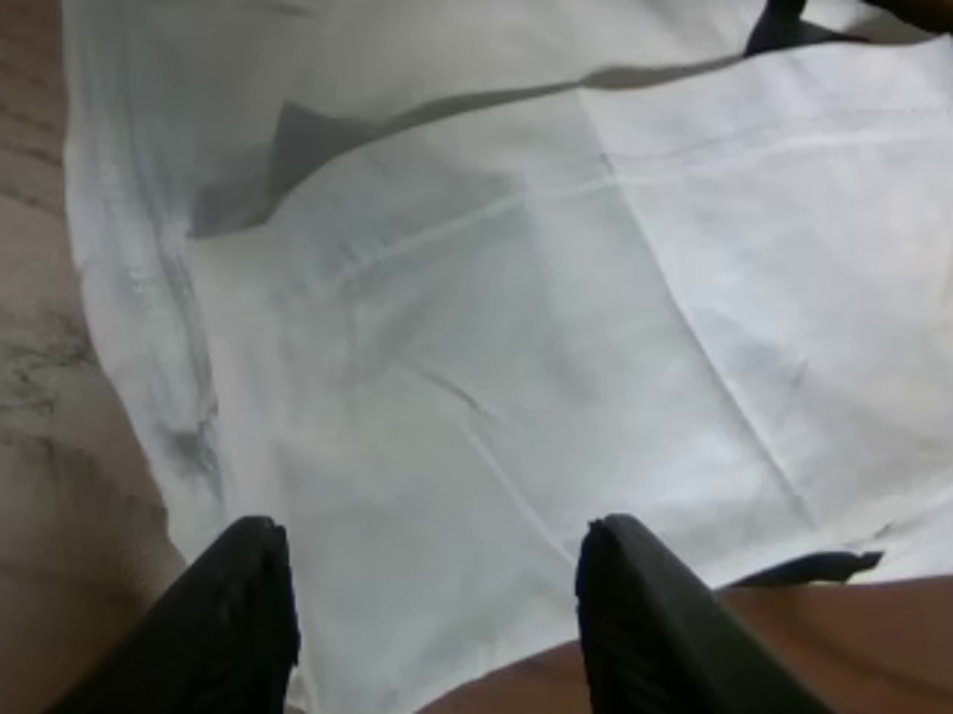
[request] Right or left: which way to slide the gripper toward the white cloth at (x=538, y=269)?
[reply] right
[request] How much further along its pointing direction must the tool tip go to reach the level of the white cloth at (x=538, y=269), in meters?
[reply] 0.100
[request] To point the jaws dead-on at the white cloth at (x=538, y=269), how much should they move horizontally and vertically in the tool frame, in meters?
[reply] 0.021 right, 0.021 down
